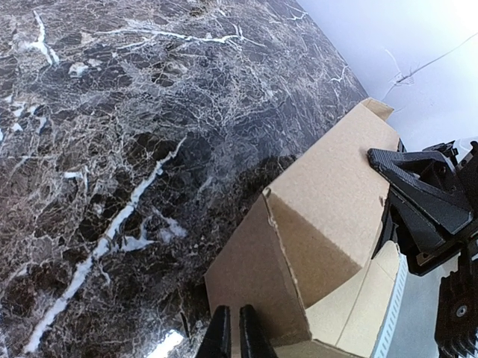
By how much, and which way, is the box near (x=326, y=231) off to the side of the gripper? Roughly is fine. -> Right by 3 cm
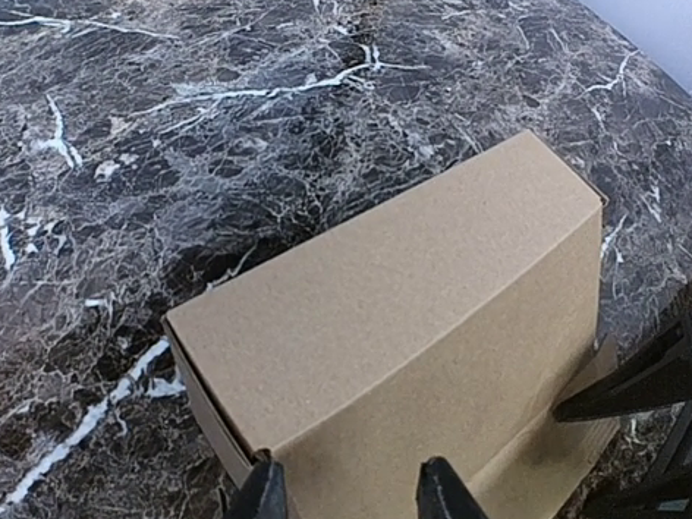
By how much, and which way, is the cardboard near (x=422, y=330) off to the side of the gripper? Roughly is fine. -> Right by 2 cm
